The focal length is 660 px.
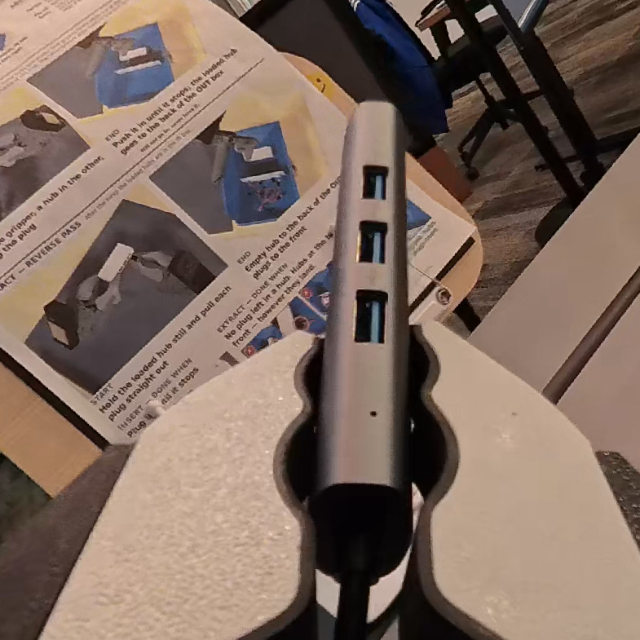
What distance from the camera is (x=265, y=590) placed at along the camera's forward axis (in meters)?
0.071

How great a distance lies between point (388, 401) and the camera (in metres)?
0.100

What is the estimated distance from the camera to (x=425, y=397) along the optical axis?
103 mm

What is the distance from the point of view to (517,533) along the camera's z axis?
7.7 cm

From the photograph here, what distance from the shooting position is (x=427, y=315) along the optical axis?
0.452m

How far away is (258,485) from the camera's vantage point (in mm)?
87
